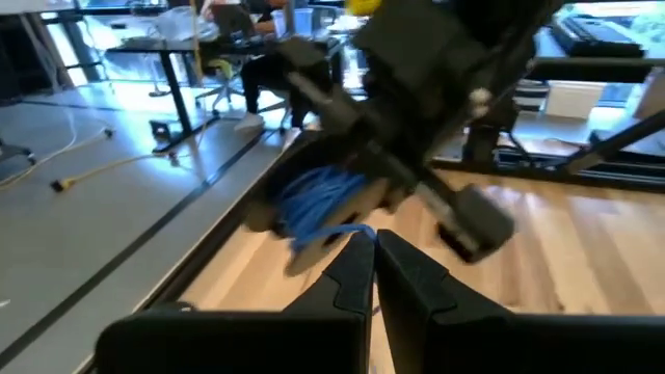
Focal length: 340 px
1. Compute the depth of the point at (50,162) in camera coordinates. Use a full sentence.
The depth at the point at (50,162) is 2.7 meters.
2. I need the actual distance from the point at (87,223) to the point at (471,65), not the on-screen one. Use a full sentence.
The segment joining the point at (87,223) and the point at (471,65) has a length of 2.4 meters.
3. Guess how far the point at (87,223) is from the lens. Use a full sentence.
From where the picture was taken, the point at (87,223) is about 2.0 meters away.
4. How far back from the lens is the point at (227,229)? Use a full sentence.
In camera coordinates, the point at (227,229) has a depth of 0.5 meters.
